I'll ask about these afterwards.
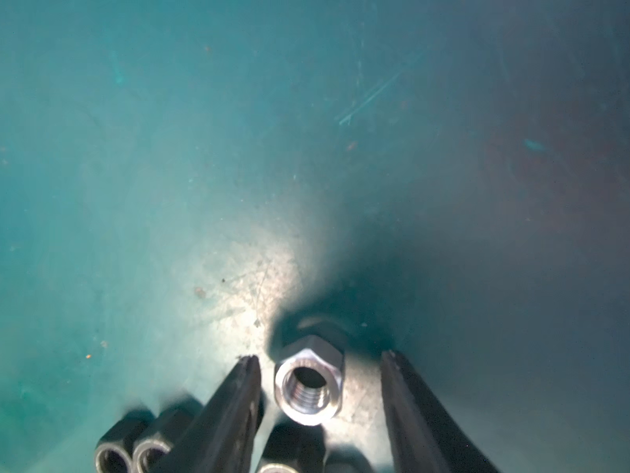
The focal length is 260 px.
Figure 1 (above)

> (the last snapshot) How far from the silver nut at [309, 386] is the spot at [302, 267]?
Approximately 41 mm
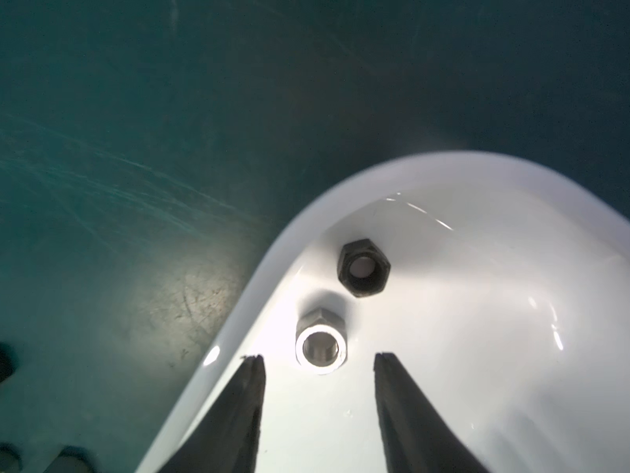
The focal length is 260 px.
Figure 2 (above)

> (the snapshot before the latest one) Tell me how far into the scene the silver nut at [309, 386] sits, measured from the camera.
Approximately 99 mm
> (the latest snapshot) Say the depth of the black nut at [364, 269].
Approximately 117 mm
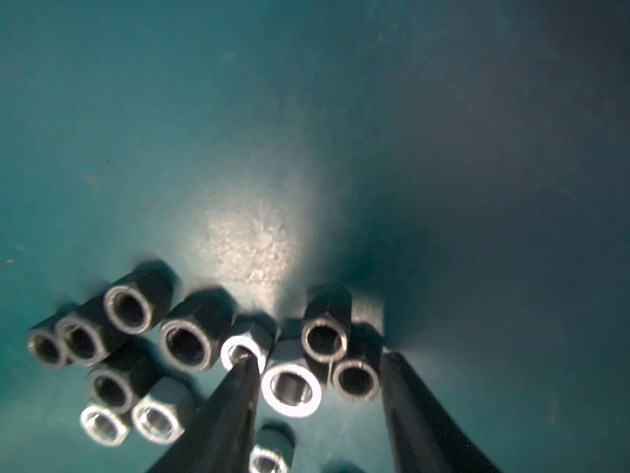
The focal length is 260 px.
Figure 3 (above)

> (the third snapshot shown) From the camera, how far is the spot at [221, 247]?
Approximately 103 mm
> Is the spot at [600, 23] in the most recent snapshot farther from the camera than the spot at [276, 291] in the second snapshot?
Nope
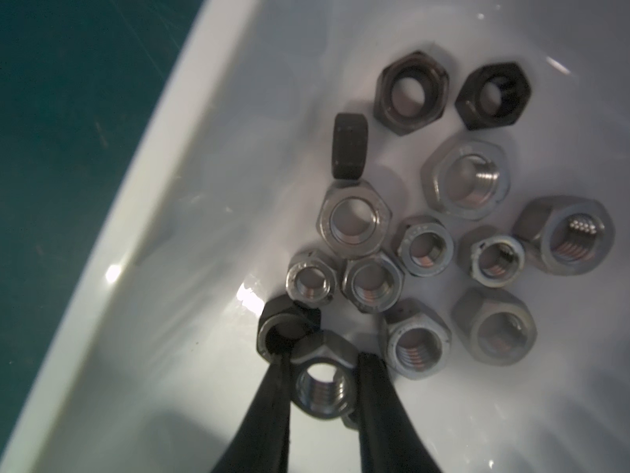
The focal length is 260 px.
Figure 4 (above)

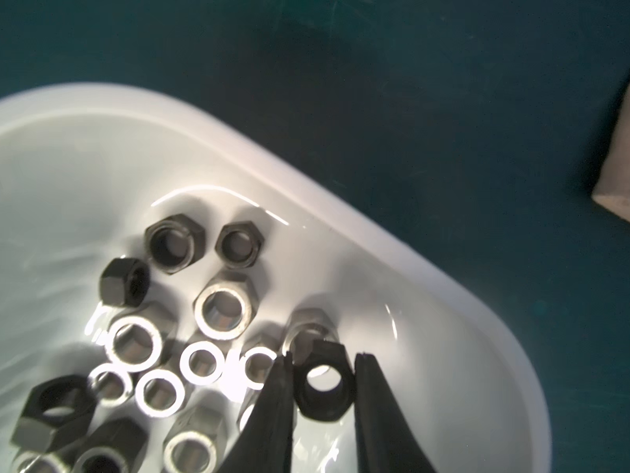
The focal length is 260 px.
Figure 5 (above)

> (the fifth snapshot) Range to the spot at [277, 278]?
Approximately 122 mm
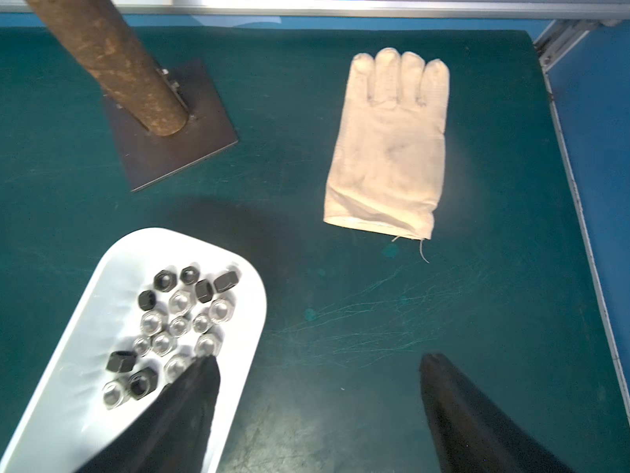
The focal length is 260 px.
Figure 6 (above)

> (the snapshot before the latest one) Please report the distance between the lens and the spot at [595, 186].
Approximately 129 mm
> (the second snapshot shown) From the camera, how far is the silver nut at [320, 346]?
Approximately 124 mm
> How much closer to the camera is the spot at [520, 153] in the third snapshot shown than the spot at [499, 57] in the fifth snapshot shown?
43 mm
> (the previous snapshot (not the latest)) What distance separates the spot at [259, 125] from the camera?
Approximately 116 mm
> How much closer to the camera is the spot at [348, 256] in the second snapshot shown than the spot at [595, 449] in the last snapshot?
165 mm
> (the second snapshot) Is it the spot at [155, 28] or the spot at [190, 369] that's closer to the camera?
The spot at [155, 28]
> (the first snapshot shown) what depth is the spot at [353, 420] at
Approximately 102 mm
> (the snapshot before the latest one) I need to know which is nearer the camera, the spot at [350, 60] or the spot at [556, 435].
The spot at [350, 60]
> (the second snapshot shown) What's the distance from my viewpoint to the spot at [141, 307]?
Approximately 131 mm
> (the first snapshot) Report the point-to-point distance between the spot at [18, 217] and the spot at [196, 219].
Approximately 90 mm
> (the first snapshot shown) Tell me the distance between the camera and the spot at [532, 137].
Approximately 81 mm
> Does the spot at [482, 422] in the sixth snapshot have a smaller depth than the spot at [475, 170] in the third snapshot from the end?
Yep
